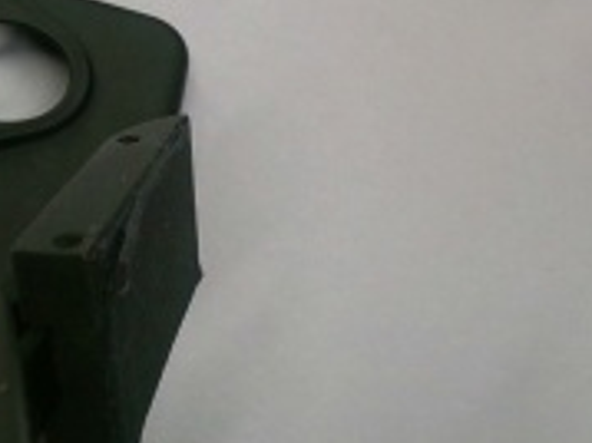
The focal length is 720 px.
Measured from the camera, point (428,279) is 7.9 inches away.
Of the two, point (206,408) and point (428,21), the farther is point (428,21).
Along the camera's viewing axis, point (375,269) is 7.7 inches out.
Between point (21,325) and point (183,54), the more distant from the lens is point (183,54).
Along the camera's viewing axis, point (319,130) is 8.3 inches out.
The direct distance between point (206,408) and point (375,269) works out to 2.3 inches.
The segment joining point (428,279) and point (428,21) has a length of 4.0 inches.
